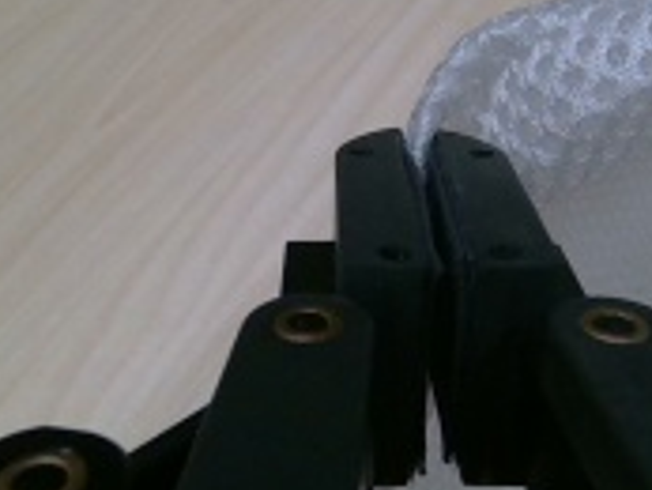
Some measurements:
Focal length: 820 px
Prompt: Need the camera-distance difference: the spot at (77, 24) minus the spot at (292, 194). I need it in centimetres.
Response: Roughly 4.5 cm farther from the camera.

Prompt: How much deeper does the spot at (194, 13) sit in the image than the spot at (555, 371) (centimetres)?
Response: Roughly 26.0 cm.

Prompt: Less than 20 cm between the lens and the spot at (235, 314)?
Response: Nope

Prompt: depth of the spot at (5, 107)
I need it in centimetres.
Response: About 33.2 cm.

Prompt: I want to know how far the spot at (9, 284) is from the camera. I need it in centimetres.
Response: That's 30.3 cm.

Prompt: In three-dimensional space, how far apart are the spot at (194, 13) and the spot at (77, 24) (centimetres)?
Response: Close to 5.1 cm.

